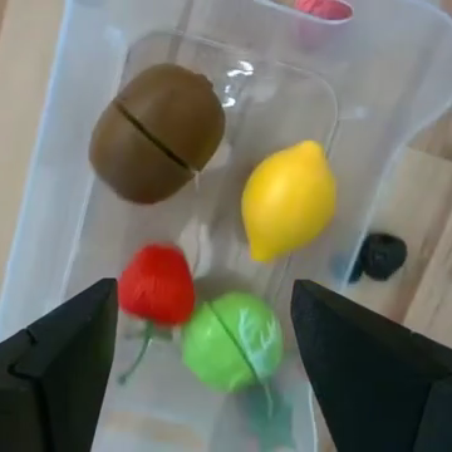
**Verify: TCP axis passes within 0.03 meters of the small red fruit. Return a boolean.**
False

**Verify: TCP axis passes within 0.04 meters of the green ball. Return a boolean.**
False

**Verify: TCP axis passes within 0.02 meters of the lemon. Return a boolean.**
False

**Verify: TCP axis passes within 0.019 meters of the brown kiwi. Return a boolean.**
False

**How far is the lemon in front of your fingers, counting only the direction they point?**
0.080 meters.

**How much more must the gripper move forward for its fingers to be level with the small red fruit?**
0.078 meters.

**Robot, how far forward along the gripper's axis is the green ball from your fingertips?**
0.067 meters.

